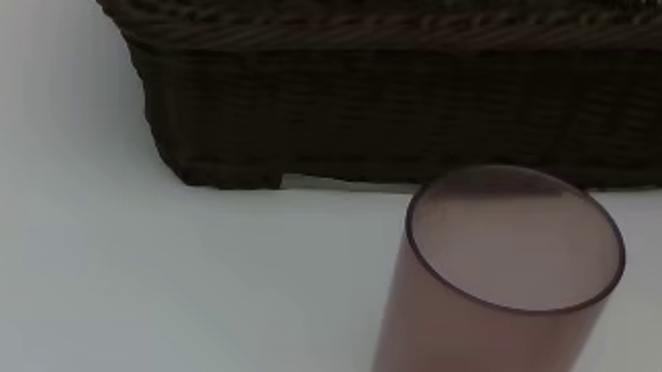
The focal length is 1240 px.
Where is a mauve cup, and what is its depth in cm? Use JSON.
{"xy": [509, 268], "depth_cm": 42.5}
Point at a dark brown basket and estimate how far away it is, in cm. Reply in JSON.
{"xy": [332, 19], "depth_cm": 45.8}
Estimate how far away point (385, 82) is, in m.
0.479
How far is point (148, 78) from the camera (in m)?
0.490
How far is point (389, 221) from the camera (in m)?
0.532
